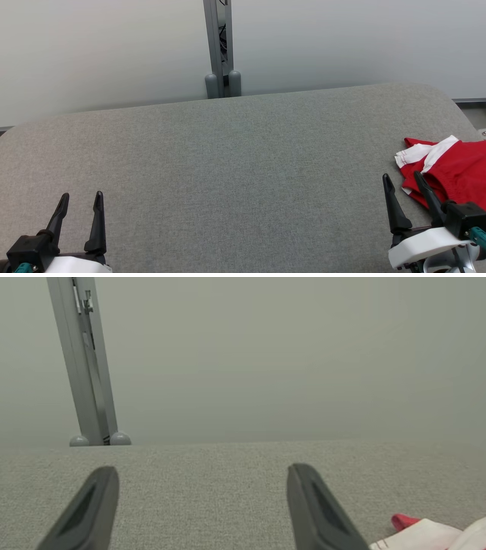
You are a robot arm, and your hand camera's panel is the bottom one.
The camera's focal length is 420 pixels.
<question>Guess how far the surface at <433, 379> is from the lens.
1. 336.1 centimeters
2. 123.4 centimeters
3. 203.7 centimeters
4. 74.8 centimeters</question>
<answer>4</answer>
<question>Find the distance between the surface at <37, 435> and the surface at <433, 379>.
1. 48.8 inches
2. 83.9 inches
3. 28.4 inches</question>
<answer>3</answer>
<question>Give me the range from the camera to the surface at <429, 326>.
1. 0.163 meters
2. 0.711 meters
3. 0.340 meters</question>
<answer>2</answer>
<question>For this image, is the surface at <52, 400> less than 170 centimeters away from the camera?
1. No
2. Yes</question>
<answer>2</answer>
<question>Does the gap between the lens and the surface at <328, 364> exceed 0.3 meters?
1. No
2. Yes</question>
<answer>2</answer>
